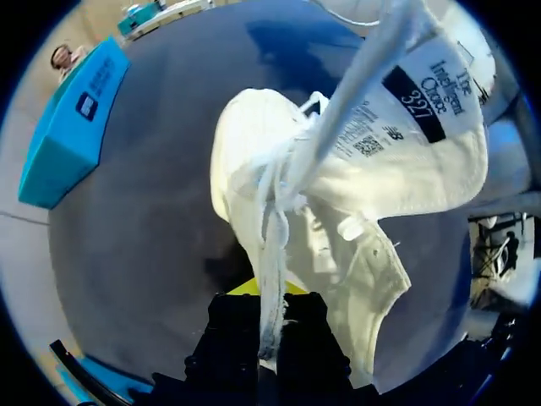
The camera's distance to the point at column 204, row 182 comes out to 19 cm.
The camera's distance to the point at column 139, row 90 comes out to 23 cm.
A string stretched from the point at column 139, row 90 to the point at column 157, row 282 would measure 35 cm.
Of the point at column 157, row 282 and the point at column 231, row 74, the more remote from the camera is the point at column 231, row 74.
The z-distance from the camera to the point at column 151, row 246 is 18 cm.
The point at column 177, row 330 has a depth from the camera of 16 cm.
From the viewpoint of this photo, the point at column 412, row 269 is 17 cm away.
